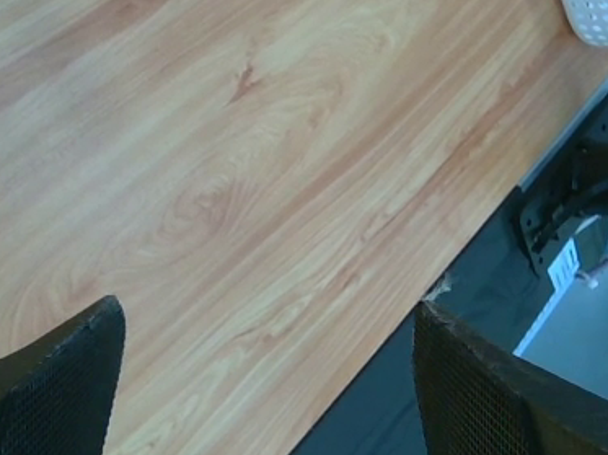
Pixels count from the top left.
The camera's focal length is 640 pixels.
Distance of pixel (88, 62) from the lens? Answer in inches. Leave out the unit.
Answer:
11.1
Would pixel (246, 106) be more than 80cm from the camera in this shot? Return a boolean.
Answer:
false
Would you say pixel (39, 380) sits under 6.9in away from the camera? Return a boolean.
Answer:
true
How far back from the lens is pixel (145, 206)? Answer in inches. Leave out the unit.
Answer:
12.1
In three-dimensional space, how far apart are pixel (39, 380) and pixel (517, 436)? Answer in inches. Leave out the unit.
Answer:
2.8
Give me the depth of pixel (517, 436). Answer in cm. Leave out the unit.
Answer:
8.9
